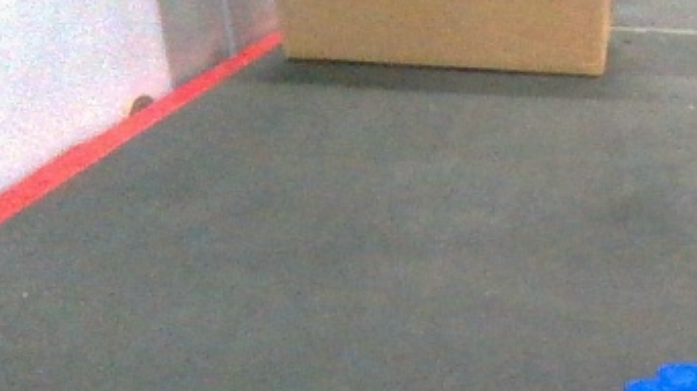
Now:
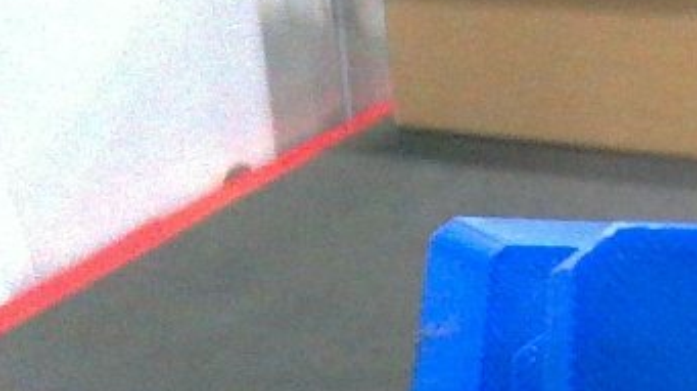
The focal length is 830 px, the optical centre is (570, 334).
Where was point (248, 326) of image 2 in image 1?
[211, 220]
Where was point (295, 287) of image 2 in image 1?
[242, 189]
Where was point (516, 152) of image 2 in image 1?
[407, 76]
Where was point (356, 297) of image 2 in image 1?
[303, 194]
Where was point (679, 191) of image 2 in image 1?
[564, 100]
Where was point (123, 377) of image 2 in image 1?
[112, 265]
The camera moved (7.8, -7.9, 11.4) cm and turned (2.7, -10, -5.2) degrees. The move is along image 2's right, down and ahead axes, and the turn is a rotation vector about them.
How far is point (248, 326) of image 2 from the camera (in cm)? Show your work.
Match in image 1: (211, 220)
Lens distortion: small
Without the rotation = (211, 220) rotated by (-2.7, 10, 5.2) degrees = (383, 241)
Parallax in x = 383 - 248 = 135 px
Pixels from centre = 383 - 570 = -187 px
Depth = (focal length * move right - pixels from centre * move ahead) / parallax = (830 * 7.8 - (-187) * 11.4) / 135 = (6474 - (-2131.8)) / 135 = 8605.8 / 135 = 63.7 cm
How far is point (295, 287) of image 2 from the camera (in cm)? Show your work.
Match in image 1: (242, 189)
Lens distortion: small
Without the rotation = (242, 189) rotated by (-2.7, 10, 5.2) degrees = (413, 214)
Parallax in x = 413 - 295 = 118 px
Pixels from centre = 413 - 570 = -157 px
Depth = (focal length * move right - pixels from centre * move ahead) / parallax = (830 * 7.8 - (-157) * 11.4) / 118 = (6474 - (-1789.8)) / 118 = 8263.8 / 118 = 70.0 cm
